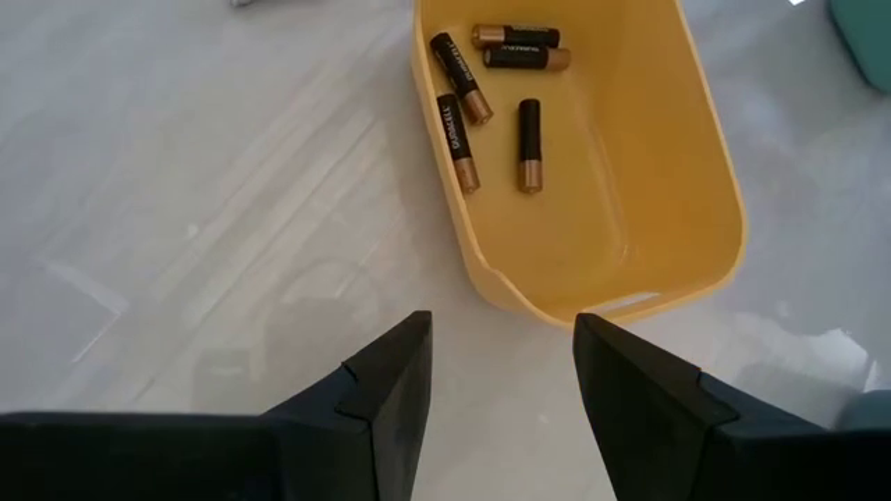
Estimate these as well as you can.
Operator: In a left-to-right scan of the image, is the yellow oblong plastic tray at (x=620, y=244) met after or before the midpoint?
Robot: After
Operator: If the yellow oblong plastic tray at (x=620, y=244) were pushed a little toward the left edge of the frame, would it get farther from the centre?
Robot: No
